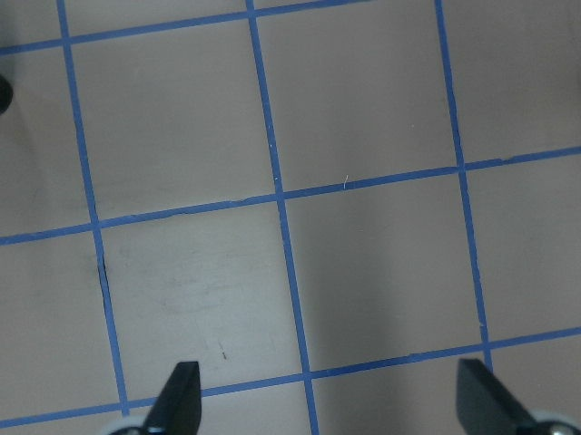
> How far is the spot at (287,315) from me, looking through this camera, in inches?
21.6 in
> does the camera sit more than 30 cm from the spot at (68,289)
yep
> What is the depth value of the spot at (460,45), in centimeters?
55.0 cm
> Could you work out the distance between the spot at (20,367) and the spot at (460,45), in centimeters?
71.1 cm
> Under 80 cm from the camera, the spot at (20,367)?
yep
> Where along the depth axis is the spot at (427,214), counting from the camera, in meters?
0.551 m
